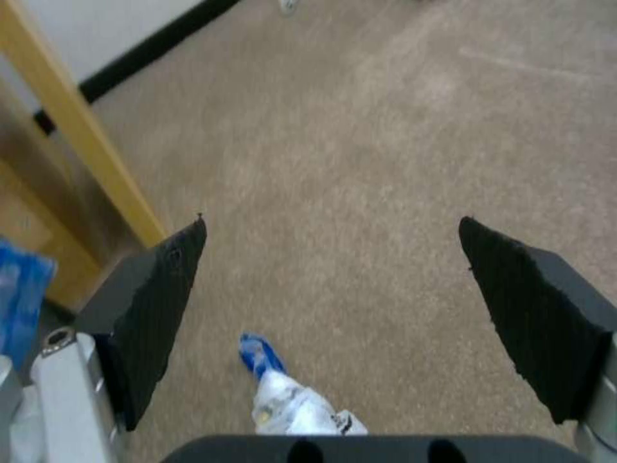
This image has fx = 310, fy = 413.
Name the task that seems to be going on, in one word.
Grasping

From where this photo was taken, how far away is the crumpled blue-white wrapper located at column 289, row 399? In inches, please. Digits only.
13.9

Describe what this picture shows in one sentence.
Two dark gripper fingers are open above a beige carpet, with a crumpled white and blue item on the floor near the bottom, and a wooden furniture piece and a shiny blue item at the left.

